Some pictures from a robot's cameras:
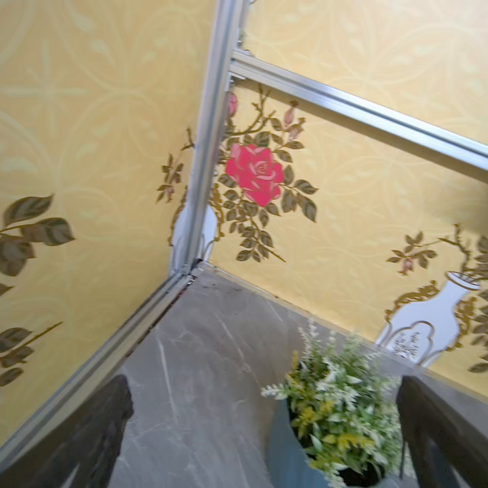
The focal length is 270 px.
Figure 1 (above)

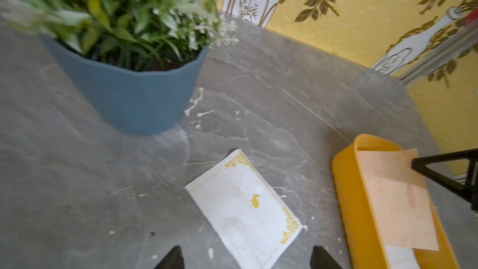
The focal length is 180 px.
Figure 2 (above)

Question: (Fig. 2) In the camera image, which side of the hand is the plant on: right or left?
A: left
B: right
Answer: A

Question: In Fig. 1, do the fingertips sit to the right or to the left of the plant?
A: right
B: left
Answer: B

